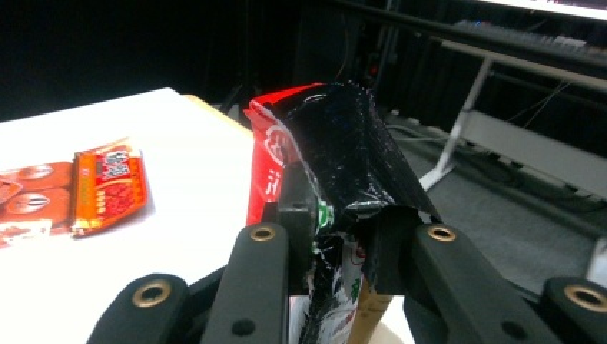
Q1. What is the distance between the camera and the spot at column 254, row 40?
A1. 60.9 inches

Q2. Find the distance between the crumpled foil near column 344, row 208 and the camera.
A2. 3.1 inches

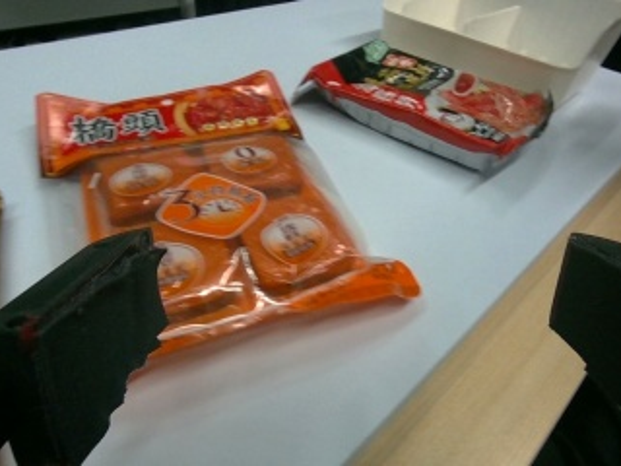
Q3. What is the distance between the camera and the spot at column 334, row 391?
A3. 7.5 inches

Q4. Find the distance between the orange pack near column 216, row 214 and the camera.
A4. 9.3 inches

